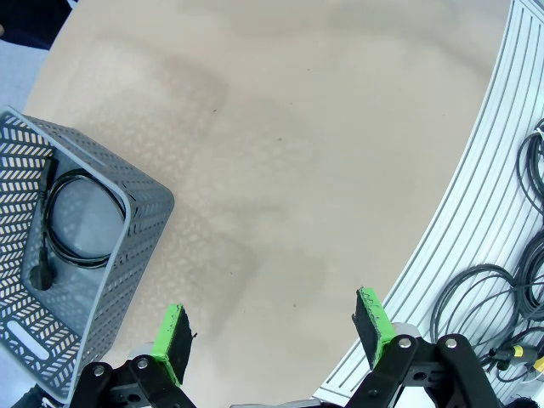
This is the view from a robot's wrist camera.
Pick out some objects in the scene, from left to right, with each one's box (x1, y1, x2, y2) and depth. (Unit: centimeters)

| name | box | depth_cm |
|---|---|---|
| gray plastic basket | [0, 108, 173, 402] | 32.2 |
| black power cable | [42, 169, 126, 269] | 35.8 |
| black power cable | [429, 264, 518, 347] | 47.9 |
| black power cable | [514, 230, 544, 321] | 46.0 |

